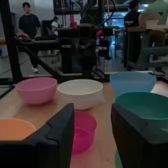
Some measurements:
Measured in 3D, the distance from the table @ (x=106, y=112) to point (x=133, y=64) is 250.6 cm.
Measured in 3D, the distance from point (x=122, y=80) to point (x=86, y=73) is 19.0 cm.
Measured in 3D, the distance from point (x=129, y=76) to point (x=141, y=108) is 24.9 cm.
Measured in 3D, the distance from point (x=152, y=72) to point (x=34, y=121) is 68.3 cm.
